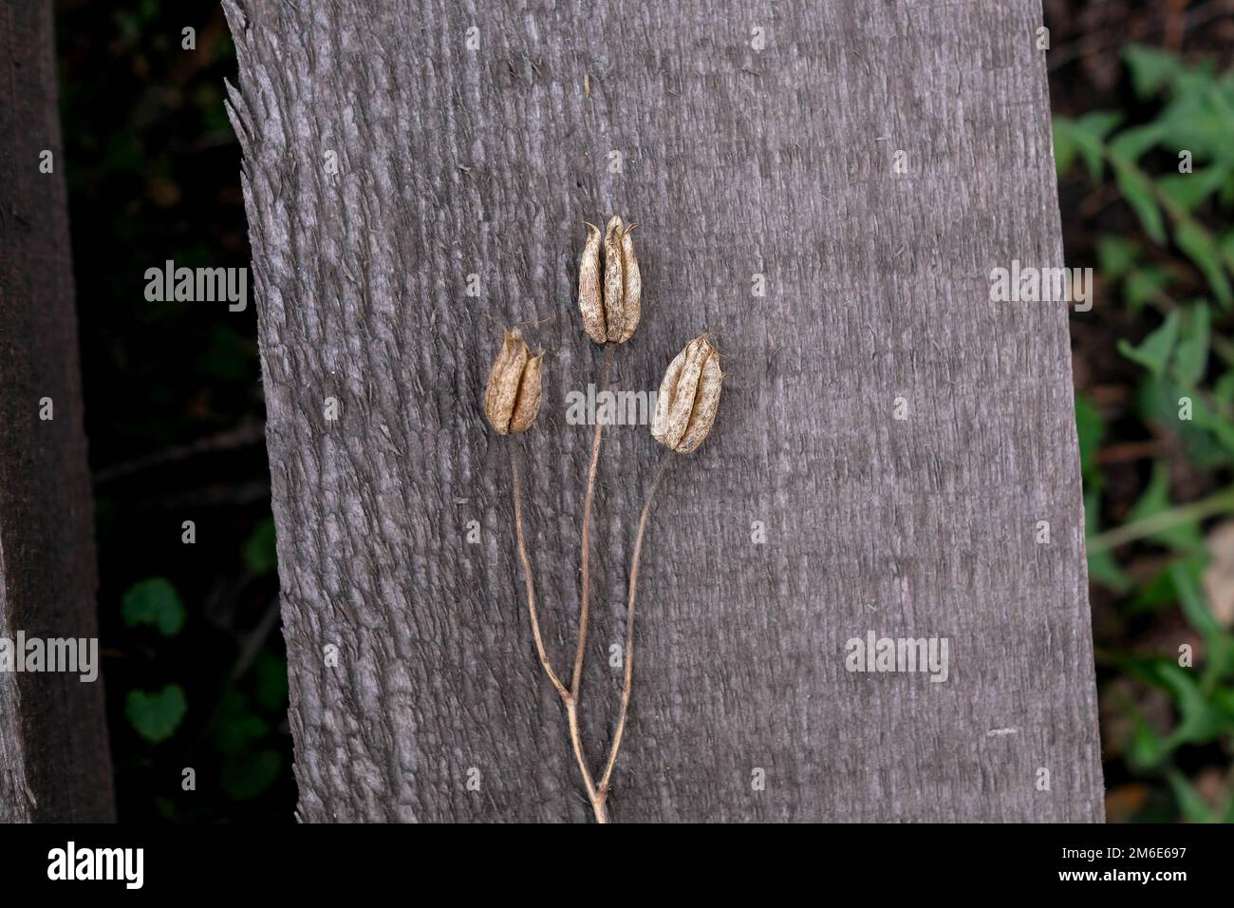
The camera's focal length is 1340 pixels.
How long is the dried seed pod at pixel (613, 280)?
~0.020m
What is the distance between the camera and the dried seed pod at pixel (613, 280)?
~0.211m
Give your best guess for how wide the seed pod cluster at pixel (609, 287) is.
~0.010m
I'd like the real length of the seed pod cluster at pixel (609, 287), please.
~0.020m
